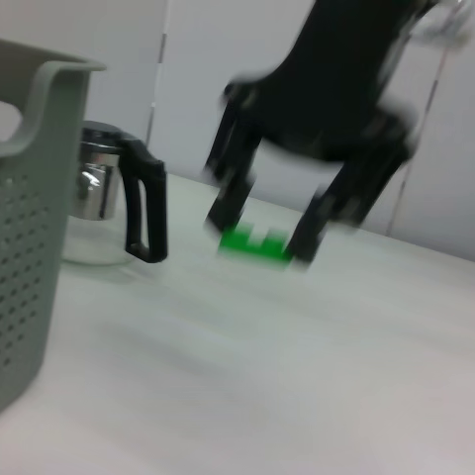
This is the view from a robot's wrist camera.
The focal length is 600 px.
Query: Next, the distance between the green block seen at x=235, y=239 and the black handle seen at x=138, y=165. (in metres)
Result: 0.180 metres
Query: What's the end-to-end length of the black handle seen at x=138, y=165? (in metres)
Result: 0.105 metres
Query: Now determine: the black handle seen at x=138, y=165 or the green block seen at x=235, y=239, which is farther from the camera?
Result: The black handle
